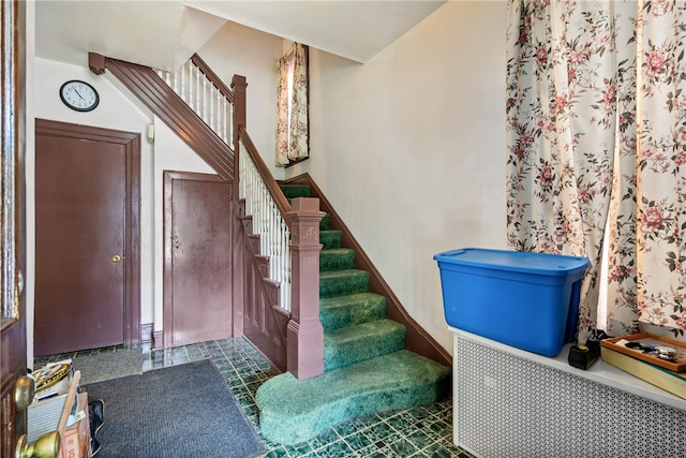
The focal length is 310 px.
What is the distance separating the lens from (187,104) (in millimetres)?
3348

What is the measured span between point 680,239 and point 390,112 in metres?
2.10

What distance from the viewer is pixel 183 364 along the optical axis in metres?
2.80

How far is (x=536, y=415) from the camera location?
55.1 inches

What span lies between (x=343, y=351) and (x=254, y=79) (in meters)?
3.96

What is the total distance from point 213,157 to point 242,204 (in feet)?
1.98

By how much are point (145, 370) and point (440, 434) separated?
240 cm

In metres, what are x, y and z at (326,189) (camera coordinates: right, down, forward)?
(-0.20, -0.47, 3.70)

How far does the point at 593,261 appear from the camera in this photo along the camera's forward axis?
1450 millimetres

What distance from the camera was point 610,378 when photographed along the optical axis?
1.16 meters

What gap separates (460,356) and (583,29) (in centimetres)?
171

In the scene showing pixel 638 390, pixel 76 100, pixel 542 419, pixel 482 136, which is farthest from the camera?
pixel 76 100

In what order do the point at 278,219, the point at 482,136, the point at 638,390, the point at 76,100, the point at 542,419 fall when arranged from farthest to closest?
the point at 76,100, the point at 278,219, the point at 482,136, the point at 542,419, the point at 638,390

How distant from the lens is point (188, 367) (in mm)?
2730

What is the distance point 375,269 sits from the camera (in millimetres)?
2973

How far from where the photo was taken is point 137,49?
111 inches

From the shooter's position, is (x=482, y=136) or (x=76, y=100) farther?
(x=76, y=100)

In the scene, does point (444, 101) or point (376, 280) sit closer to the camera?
point (444, 101)

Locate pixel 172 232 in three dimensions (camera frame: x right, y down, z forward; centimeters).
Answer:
(-177, 3, 323)

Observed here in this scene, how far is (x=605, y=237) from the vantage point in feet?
4.72

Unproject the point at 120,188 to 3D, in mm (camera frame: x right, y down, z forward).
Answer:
(-2254, -413, 3168)

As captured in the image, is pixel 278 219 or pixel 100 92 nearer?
pixel 278 219

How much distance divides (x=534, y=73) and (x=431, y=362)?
6.51 feet
